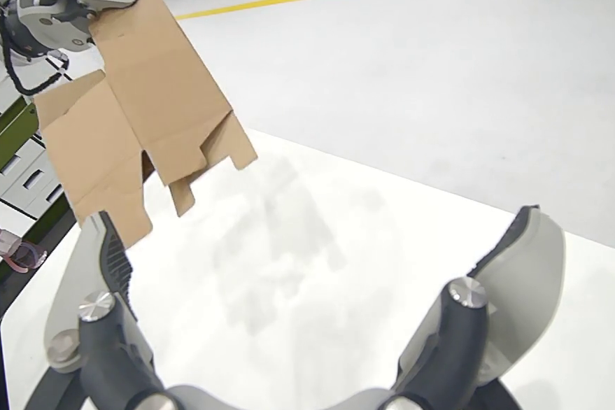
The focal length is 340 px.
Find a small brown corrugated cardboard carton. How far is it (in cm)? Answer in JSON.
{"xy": [156, 109], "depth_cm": 27.2}
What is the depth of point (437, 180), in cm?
104.7
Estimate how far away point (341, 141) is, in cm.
135.6
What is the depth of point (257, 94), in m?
1.875
